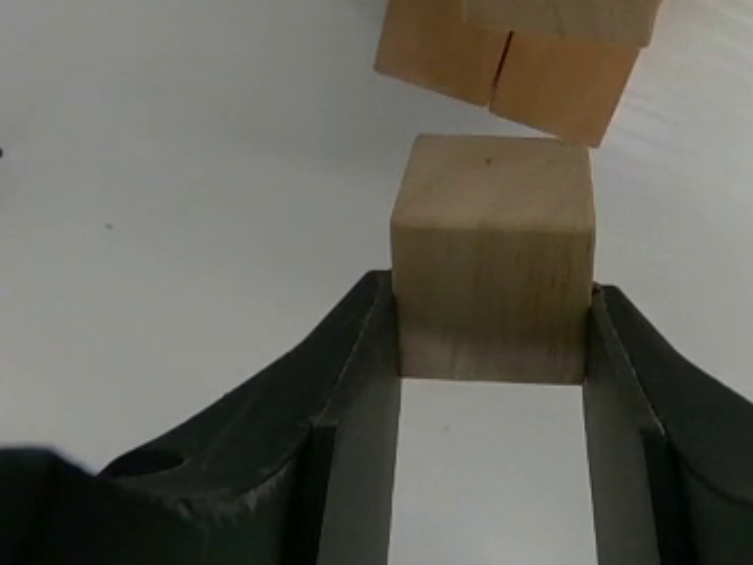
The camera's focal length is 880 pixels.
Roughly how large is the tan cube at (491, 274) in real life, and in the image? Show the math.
Actual size: about 3.9 cm
Edge pixels: (487, 380), (497, 139)
Size in the image = sqrt((497 - 487)^2 + (380 - 139)^2) = 241 px
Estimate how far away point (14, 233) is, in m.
0.24
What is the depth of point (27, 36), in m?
0.20
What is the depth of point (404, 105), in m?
0.20
